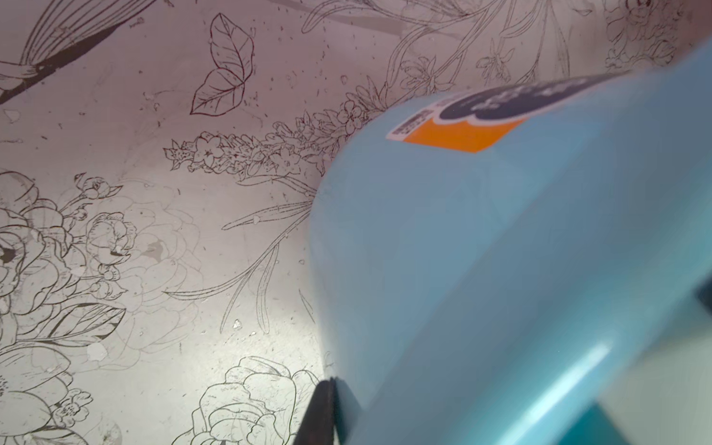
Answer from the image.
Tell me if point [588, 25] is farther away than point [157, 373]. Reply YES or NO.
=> YES.
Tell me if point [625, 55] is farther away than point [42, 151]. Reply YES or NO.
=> YES.
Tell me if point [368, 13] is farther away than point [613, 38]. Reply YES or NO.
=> NO.
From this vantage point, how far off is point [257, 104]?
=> Approx. 22.8 cm.
